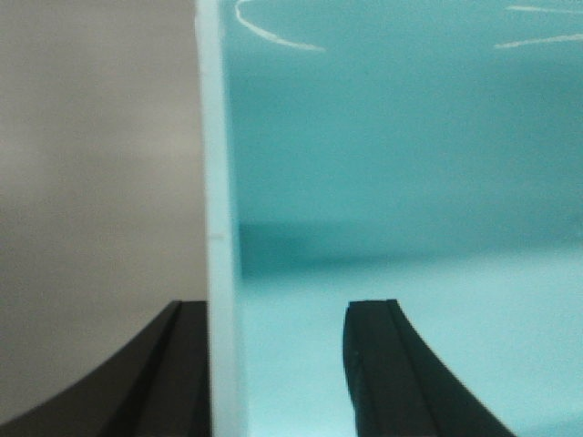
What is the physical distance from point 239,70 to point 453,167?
10.4 cm

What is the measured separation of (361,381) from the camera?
0.270 ft

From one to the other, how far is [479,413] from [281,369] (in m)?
0.161

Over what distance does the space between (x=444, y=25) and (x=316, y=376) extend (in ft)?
0.546

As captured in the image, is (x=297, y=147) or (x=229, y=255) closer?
(x=229, y=255)

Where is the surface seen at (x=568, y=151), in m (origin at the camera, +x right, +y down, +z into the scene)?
(0.129, -0.021, 0.202)

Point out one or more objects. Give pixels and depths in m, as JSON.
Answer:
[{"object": "pale blue bin wall", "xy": [217, 182], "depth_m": 0.094}]

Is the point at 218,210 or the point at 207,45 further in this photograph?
the point at 207,45

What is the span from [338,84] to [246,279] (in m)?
0.106

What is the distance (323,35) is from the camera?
0.558 feet

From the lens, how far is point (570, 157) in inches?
7.96

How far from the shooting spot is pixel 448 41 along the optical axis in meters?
0.185

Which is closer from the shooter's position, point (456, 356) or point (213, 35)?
point (213, 35)

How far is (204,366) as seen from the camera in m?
0.082

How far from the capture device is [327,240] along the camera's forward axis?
215mm

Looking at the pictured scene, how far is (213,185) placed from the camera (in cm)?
9.4

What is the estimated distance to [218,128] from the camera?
98 mm

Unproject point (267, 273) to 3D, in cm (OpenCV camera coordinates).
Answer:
(-0.7, 3.8, 22.7)
